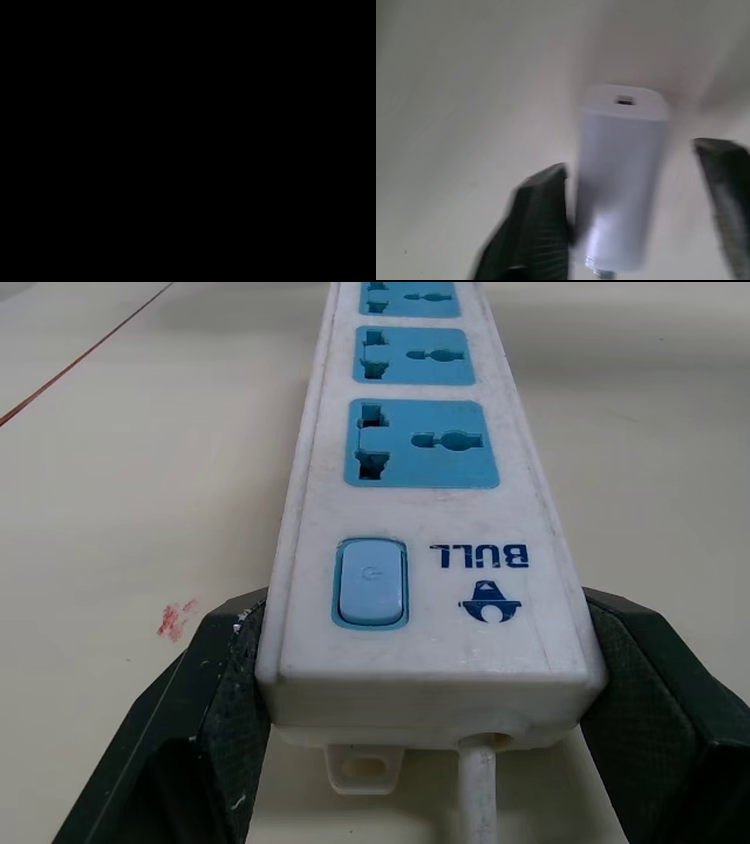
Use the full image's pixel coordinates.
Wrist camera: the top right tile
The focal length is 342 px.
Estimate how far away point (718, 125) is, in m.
0.114
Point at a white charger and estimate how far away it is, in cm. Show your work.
Position in the image: (619, 183)
Edges: (577, 177), (655, 187)
Size in pixels = sqrt((655 - 577)**2 + (187 - 177)**2) = 79 px
Actual size ~ 2.1 cm
Distance = focal length * actual size / size in pixels = 342 * 2.1 / 79 = 9.1 cm
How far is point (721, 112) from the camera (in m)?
0.113
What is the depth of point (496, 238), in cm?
7.1
